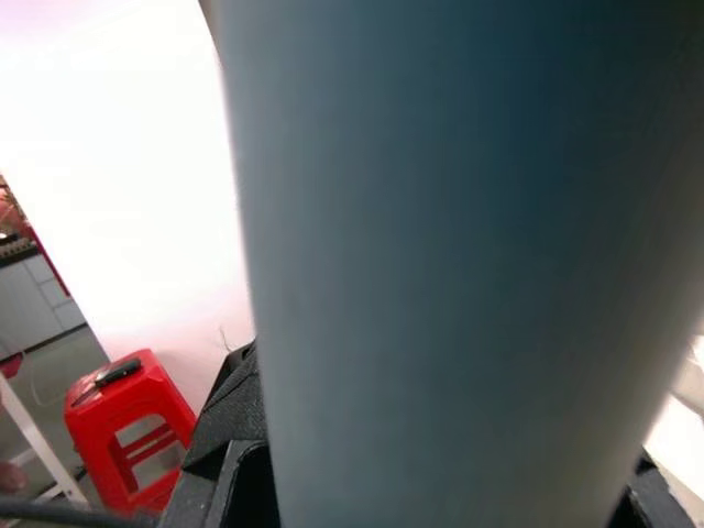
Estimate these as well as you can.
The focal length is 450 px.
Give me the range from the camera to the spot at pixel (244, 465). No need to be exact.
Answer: 6cm.
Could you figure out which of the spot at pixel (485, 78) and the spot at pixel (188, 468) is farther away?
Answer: The spot at pixel (188, 468).
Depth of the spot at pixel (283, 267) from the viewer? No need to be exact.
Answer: 5cm.
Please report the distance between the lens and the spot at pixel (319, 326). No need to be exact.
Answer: 5cm.
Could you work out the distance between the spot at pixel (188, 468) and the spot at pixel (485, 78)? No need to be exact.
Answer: 6cm.
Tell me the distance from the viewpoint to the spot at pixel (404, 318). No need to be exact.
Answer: 5cm.
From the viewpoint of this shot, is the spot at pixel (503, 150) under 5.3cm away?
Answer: Yes.
